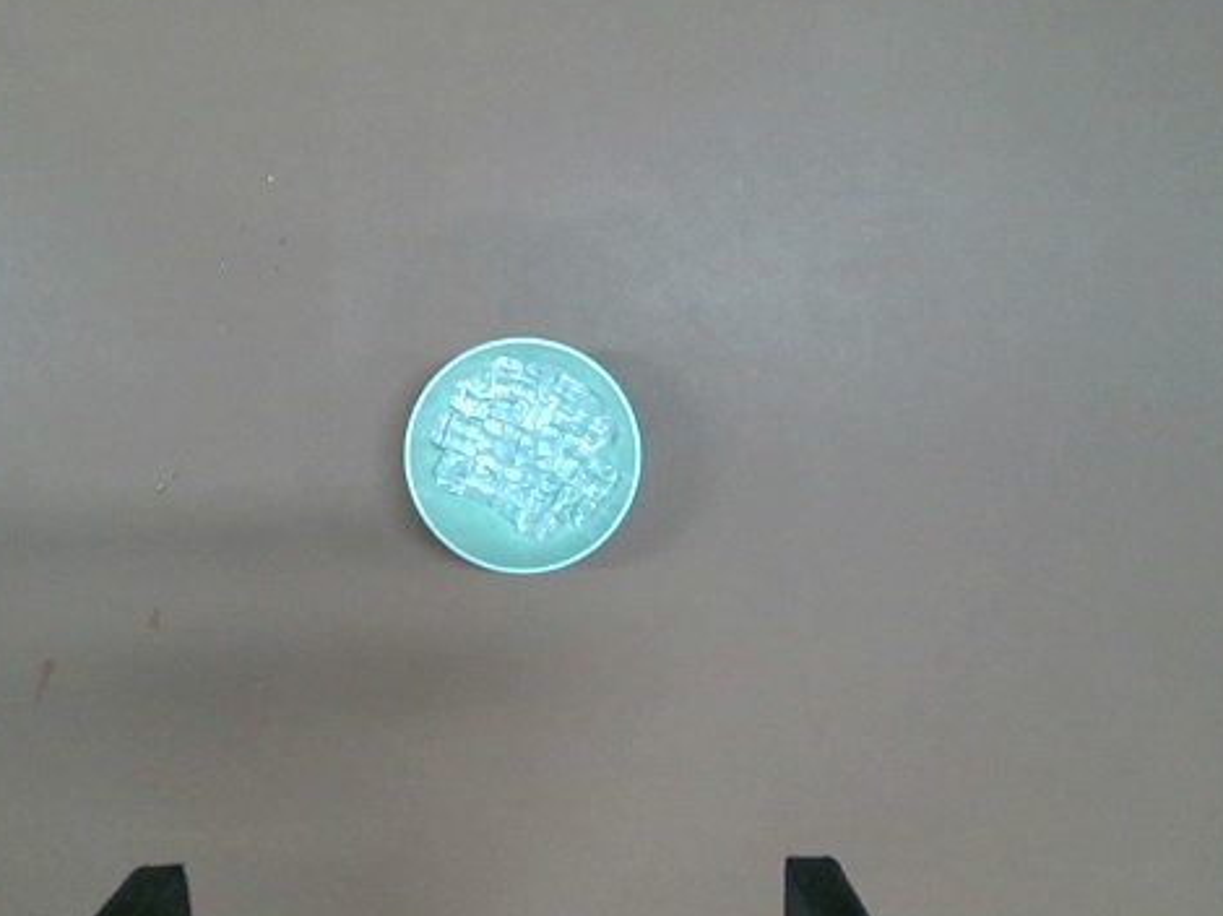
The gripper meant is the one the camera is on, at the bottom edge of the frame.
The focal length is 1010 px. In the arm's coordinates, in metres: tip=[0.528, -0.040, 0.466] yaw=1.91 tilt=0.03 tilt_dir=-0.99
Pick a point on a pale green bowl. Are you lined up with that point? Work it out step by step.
Pale green bowl: at (459, 521)
Spot straight below the gripper: (549, 520)
Offset right in the image ≈ -0.054 m
Offset up in the image ≈ 0.001 m
Image right, in the arm's axes = (cos(yaw), sin(yaw)) = (cos(1.91), sin(1.91)) = (-0.333, 0.943)
Image up, in the arm's axes = (-sin(yaw), cos(yaw)) = (-0.943, -0.333)
Move = offset right × image right + offset up × image up = -0.054 × (-0.333, 0.943) + 0.001 × (-0.943, -0.333) = (0.017, -0.051) m
New position = tip + move = (0.528, -0.040) + (0.017, -0.051) = (0.545, -0.091) m
Length of the move = √(0.017² + (-0.051)²) = 0.054 m
Lined up (within 0.02 m)? 0.054 ≥ 0.02, so no
